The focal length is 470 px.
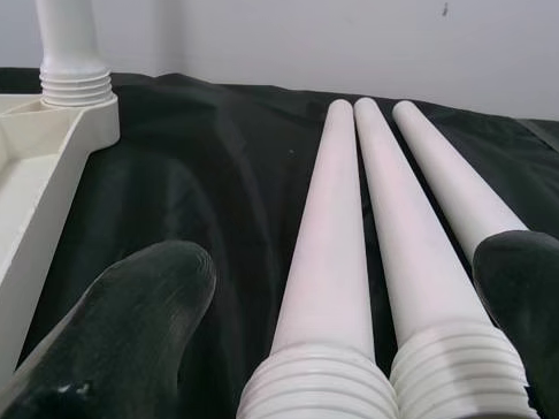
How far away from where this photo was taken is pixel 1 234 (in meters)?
0.244

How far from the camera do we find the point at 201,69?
0.496m

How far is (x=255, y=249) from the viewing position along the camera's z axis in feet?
0.775

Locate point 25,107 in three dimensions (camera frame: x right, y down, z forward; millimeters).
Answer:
(-171, -69, 322)

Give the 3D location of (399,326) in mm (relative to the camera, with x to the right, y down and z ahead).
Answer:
(39, 38, 148)

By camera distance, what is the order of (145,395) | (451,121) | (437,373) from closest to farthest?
(145,395)
(437,373)
(451,121)

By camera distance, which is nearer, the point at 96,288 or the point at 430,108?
the point at 96,288

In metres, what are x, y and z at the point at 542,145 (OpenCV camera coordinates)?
(0.247, -0.060, 0.421)

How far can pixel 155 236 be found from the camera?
0.244m

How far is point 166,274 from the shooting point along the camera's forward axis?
8.1 centimetres

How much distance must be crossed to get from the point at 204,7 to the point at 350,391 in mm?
450

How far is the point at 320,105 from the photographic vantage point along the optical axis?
17.44 inches

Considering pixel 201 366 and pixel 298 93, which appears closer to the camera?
pixel 201 366

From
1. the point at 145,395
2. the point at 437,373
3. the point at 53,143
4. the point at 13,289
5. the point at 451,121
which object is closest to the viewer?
the point at 145,395

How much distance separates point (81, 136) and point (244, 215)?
12.3 cm

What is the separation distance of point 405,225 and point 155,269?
0.480 ft

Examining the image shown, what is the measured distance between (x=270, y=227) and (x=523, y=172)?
8.64 inches

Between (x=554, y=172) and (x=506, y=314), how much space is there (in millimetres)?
339

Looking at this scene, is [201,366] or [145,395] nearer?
[145,395]

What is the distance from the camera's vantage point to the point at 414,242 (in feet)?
0.623

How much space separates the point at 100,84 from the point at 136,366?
0.996 feet

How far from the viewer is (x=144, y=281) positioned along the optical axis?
0.250ft

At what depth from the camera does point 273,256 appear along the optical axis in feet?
0.752
